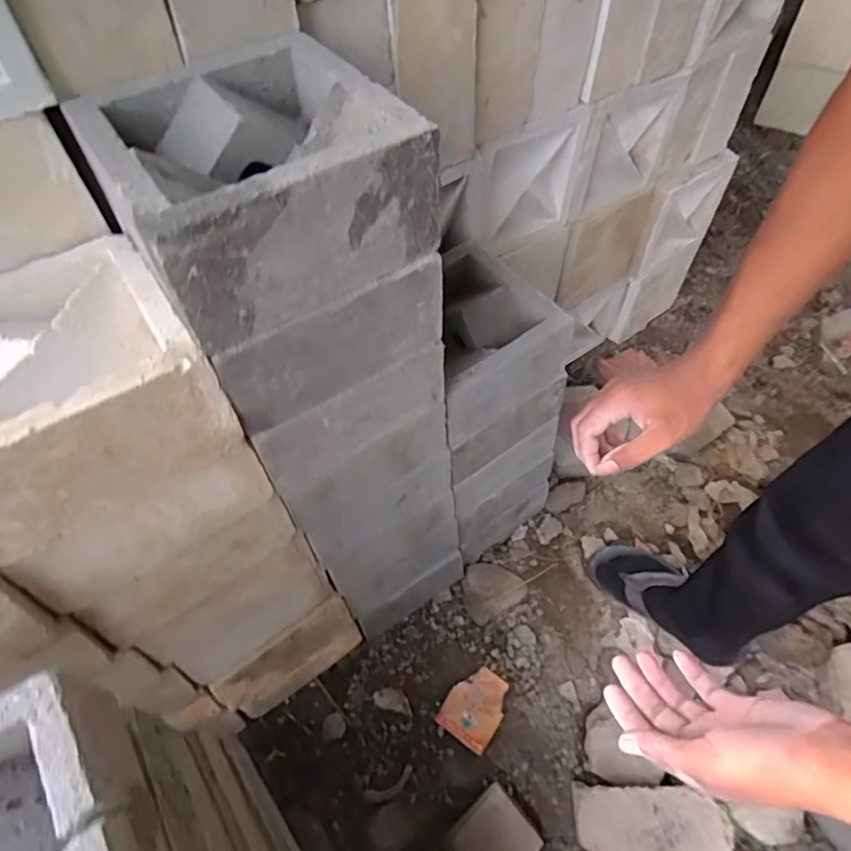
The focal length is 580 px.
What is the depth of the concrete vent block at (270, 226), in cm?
44.0
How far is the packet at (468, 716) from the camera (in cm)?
90.8
